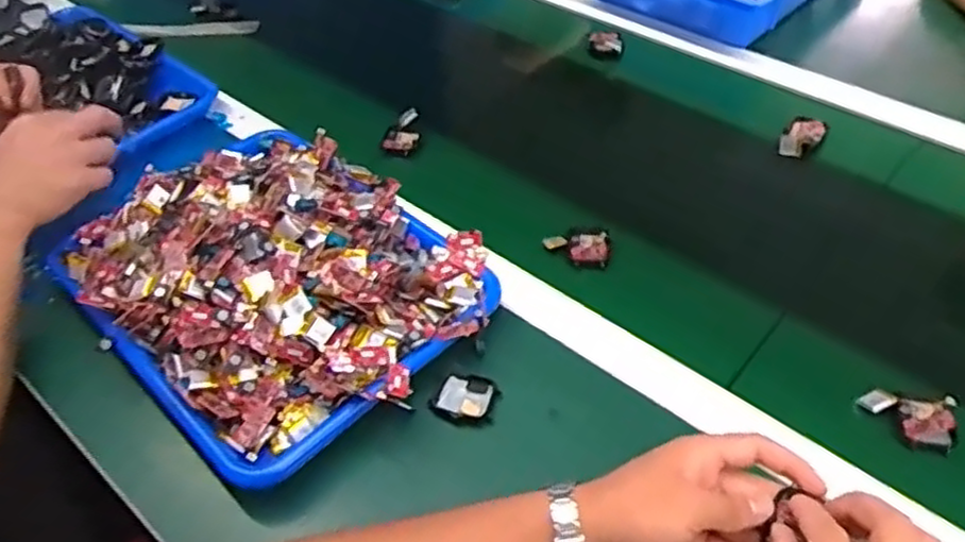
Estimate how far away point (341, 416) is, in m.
0.574
